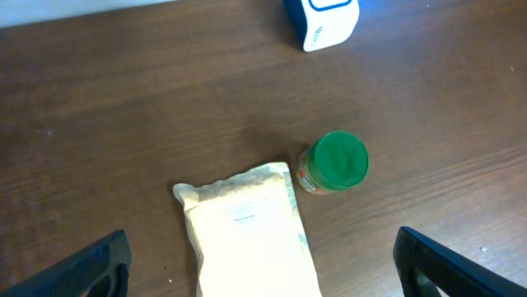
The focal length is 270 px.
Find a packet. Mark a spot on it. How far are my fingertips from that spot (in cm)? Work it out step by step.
Where the fingertips would meet: at (261, 243), depth ≈ 9.5 cm
Packet: at (245, 232), depth ≈ 32.3 cm
Forward = object depth − fingertip depth = 32.3 − 9.5 = 22.8 cm
Right of the fingertips ≈ -2.1 cm
Down from the fingertips ≈ 6.7 cm
Total distance = √(forward² + right² + down²) = √(22.8² + (-2.1)² + 6.7²) = 23.9 cm
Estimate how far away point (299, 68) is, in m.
0.421
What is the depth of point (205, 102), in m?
0.382
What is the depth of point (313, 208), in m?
0.365
